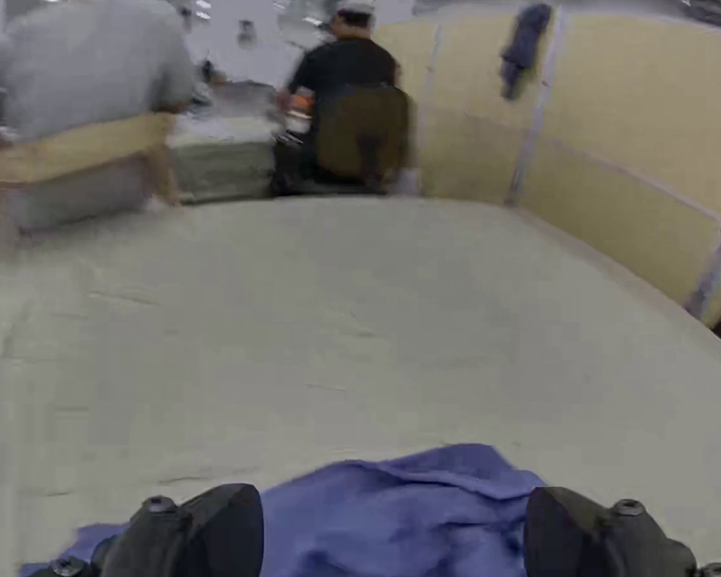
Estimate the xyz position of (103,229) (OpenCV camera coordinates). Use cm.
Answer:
(-58.2, -14.4, 70.0)

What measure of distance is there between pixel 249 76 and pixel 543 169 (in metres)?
5.47

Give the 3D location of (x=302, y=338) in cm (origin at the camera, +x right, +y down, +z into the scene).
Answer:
(-7.4, 6.3, 46.2)

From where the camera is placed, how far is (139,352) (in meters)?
0.40

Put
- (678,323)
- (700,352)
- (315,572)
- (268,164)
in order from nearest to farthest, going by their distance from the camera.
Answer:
(315,572), (700,352), (678,323), (268,164)

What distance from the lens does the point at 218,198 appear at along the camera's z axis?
1773 mm

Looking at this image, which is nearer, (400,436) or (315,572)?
(315,572)

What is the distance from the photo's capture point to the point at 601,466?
31.3cm

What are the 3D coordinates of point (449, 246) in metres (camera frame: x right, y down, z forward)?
(0.192, -0.094, 0.777)

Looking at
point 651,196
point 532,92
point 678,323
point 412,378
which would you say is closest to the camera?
point 412,378

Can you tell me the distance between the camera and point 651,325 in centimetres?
59.6

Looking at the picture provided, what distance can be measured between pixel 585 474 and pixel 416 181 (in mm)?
2053

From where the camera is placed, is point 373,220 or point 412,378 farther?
point 373,220

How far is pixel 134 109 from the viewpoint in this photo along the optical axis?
710mm

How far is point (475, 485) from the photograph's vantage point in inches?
9.76

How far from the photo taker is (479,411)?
1.246 feet

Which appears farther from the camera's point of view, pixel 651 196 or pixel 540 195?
pixel 540 195

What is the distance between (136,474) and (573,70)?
6.066 ft

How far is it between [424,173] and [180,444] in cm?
226.5

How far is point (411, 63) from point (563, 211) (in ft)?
5.42

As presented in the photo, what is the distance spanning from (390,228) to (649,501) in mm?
713

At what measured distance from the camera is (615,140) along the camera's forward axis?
1.11 meters

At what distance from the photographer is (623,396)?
1.355 feet
